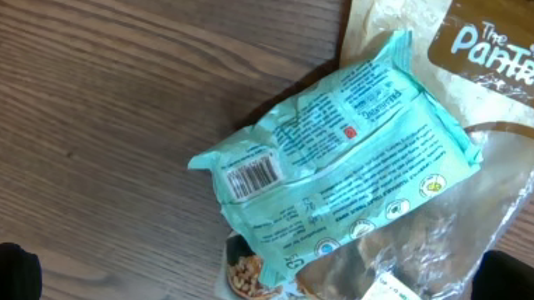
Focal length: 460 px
how far in front of the tool tip is the teal packet, along the approach

4.5 inches

Does the teal packet sit on the left-hand side of the gripper in this picture? Write 1 for yes and 0 for no.

0

